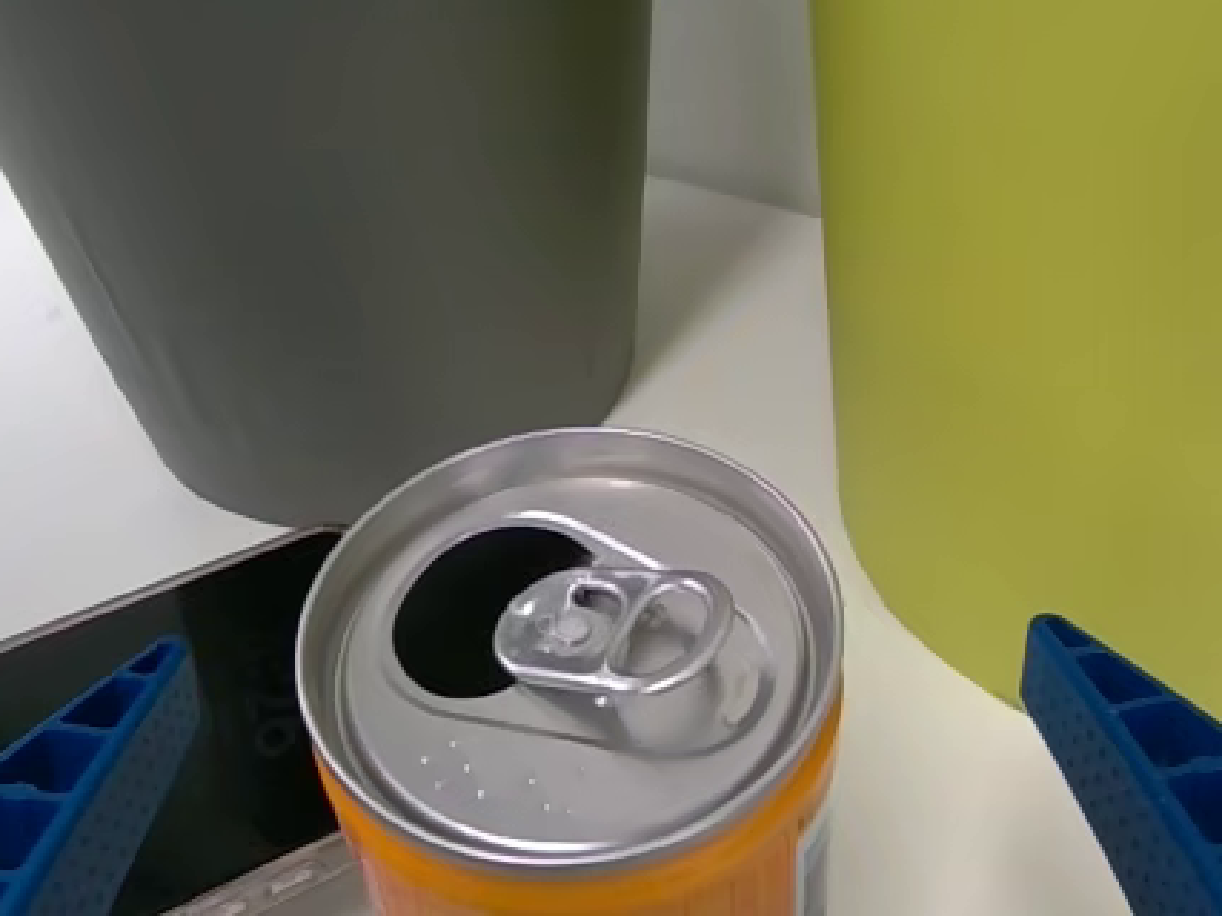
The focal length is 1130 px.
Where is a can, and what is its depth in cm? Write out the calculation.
Pixel: (579, 762)
Endpoints: (347, 838), (825, 838)
Size in the image = 825 - 347 = 478 px
Actual size ≈ 4.4 cm
Depth = focal length · actual size / size in the image = 1130 · 4.4 / 478 = 10.4 cm
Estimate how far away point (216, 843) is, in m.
0.191
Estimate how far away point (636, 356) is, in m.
0.358
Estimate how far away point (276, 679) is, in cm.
21.7
